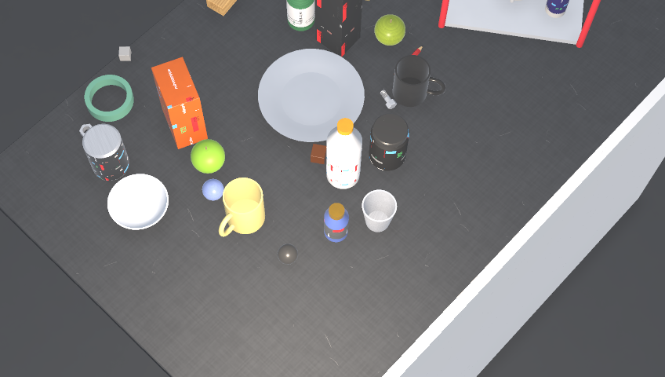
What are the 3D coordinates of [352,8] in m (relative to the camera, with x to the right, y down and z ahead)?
(0.040, -0.359, 2.218)

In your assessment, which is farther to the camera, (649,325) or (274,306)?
(649,325)

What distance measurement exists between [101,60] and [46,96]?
0.639 ft

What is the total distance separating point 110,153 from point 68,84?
1.214 metres

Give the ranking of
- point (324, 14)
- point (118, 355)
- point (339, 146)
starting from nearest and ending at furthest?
point (339, 146) < point (324, 14) < point (118, 355)

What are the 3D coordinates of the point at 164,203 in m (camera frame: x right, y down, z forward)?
(-0.330, 0.030, 2.180)

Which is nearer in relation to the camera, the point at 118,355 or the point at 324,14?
the point at 324,14

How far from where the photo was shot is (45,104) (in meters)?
3.233

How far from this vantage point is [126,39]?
3.327m

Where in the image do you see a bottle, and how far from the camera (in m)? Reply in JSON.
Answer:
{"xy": [336, 222], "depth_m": 2.096}

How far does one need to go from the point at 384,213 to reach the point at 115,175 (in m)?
0.537

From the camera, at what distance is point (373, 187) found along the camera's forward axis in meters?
2.219

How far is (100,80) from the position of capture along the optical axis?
7.501 feet

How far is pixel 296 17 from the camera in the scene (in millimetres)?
2324

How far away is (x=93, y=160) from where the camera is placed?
213.9 cm

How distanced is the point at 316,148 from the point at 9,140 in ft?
4.308

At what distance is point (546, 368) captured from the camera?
2.921m

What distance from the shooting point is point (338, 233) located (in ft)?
6.989
